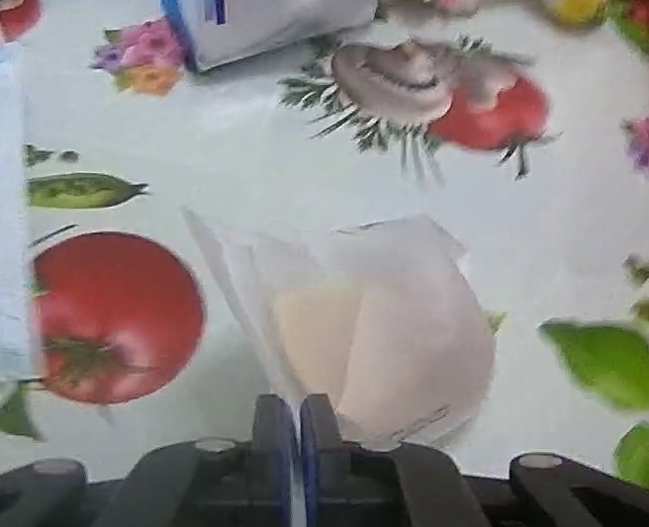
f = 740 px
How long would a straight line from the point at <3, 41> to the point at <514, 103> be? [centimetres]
roughly 24.5 cm
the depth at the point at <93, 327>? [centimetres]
roughly 24.6 cm
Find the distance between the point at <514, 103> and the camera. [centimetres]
roughly 32.9 cm
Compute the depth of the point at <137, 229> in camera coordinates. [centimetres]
roughly 27.0 cm
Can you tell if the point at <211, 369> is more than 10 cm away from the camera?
yes
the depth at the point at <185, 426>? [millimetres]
roughly 230 mm
